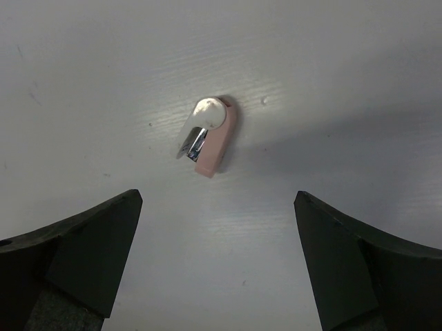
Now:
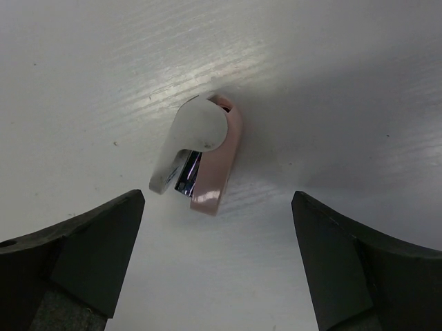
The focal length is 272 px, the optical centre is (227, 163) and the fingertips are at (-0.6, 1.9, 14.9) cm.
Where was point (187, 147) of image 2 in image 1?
[199, 125]
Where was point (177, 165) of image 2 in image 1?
[191, 138]
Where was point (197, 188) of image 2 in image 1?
[200, 157]
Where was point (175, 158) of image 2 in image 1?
[190, 132]
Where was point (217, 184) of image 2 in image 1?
[215, 155]
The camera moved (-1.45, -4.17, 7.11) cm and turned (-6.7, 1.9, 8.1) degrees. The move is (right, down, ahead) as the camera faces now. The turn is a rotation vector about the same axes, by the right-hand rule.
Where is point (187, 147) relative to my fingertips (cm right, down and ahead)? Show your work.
Match in image 1: (199, 125)
Lens distortion: small
Without the rotation = (199, 125) rotated by (6.7, -1.9, -8.1) degrees = (182, 97)
Disparity in y = 97 - 147 = -50 px
Pixels from centre = 97 - 163 = -66 px
Depth = (focal length × move down - pixels from centre × move ahead) / disparity = (272 × (-4.17) - (-66) × 7.11) / (-50) = (-1134.24 - (-469.26)) / (-50) = -664.98 / (-50) = 13.3 cm
Right of the camera = (x - centre x) × depth / focal length = (187 - 227) × 13.3 / 272 = -2.0 cm
Down from the camera = (y - centre y) × depth / focal length = (147 - 163) × 13.3 / 272 = -0.8 cm
Offset = (right, down, depth) - fingertips = (-2.0, -0.8, 13.3) - (-0.6, 1.9, 14.9) = (-1.4, -2.7, -1.6) cm
Between the fingers? no
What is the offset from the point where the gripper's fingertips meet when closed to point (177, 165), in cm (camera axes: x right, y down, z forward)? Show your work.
Match in image 1: (191, 138)
Lens distortion: small
Without the rotation = (191, 138) rotated by (6.7, -1.9, -8.1) degrees = (176, 111)
Disparity in y = 111 - 165 = -54 px
Pixels from centre = 111 - 163 = -52 px
Depth = (focal length × move down - pixels from centre × move ahead) / disparity = (272 × (-4.17) - (-52) × 7.11) / (-54) = (-1134.24 - (-369.72)) / (-54) = -764.52 / (-54) = 14.2 cm
Right of the camera = (x - centre x) × depth / focal length = (177 - 227) × 14.2 / 272 = -2.6 cm
Down from the camera = (y - centre y) × depth / focal length = (165 - 163) × 14.2 / 272 = 0.1 cm
Offset = (right, down, depth) - fingertips = (-2.6, 0.1, 14.2) - (-0.6, 1.9, 14.9) = (-2.0, -1.8, -0.7) cm
Between the fingers? maybe
